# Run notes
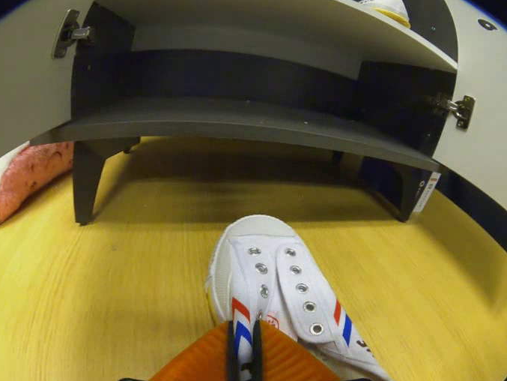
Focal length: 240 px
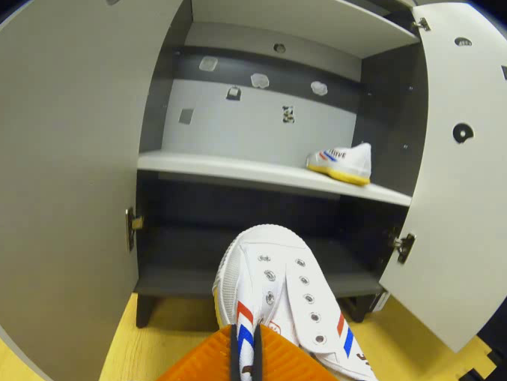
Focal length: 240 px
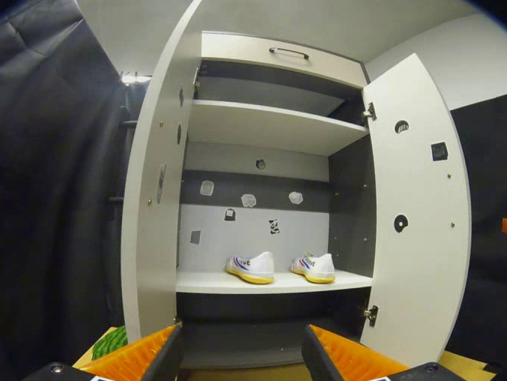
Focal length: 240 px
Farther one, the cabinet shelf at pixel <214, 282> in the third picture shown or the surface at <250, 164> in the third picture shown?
the surface at <250, 164> in the third picture shown
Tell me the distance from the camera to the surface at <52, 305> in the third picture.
0.489m
